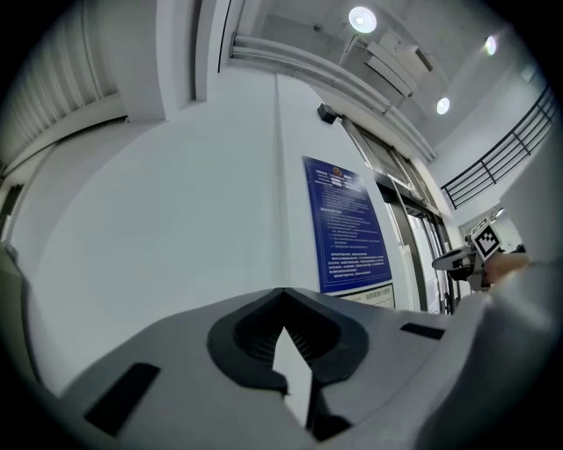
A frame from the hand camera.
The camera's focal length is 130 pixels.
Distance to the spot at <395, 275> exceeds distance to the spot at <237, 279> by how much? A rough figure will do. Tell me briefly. The spot at <395, 275> is farther by 126 mm.
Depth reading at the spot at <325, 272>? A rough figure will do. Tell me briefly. It's about 299 mm away.
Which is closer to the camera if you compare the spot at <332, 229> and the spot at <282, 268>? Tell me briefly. The spot at <282, 268> is closer to the camera.
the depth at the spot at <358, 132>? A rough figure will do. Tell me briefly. About 1762 mm from the camera.
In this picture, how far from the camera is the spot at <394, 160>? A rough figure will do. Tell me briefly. Approximately 2538 mm.
